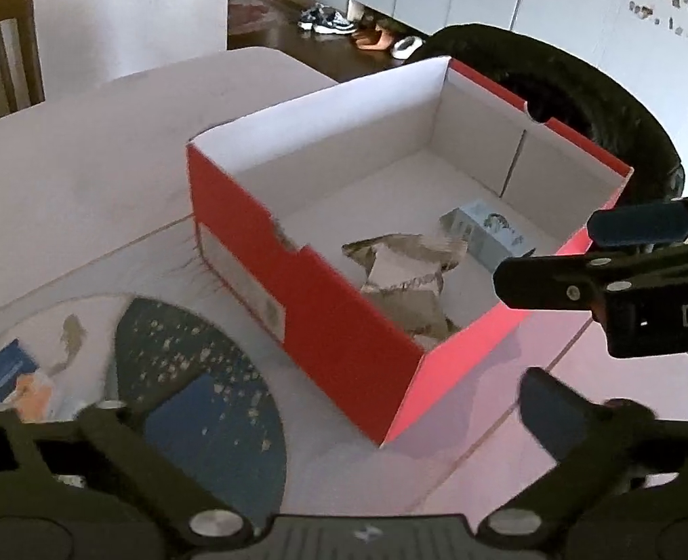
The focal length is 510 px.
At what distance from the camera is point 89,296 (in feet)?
1.155

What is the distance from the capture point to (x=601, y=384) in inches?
13.85

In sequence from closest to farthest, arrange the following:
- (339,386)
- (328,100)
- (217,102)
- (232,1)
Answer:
(339,386), (328,100), (217,102), (232,1)

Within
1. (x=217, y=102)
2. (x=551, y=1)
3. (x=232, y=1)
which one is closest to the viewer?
(x=217, y=102)

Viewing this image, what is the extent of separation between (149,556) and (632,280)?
12.5 centimetres

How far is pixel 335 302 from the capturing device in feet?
0.854

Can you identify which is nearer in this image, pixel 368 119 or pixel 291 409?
pixel 291 409

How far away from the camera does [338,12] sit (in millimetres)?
2518

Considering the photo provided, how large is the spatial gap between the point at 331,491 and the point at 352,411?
0.052m

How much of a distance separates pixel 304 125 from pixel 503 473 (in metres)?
0.287

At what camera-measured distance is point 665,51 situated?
55.52 inches

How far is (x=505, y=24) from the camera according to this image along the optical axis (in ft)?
6.113

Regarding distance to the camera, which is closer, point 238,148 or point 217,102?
point 238,148

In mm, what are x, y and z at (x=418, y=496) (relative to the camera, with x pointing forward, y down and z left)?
(287, 131, -44)

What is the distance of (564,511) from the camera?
6.1 cm

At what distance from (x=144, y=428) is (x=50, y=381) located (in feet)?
0.792

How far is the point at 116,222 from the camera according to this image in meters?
0.406

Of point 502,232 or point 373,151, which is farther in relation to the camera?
point 373,151

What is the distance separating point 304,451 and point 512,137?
327 millimetres

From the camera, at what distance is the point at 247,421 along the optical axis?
12.13 inches

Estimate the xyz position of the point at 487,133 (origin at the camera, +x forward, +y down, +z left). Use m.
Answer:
(0.459, -0.140, -0.136)

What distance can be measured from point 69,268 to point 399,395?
0.924 feet

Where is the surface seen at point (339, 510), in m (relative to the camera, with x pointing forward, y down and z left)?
(0.277, 0.135, 0.004)
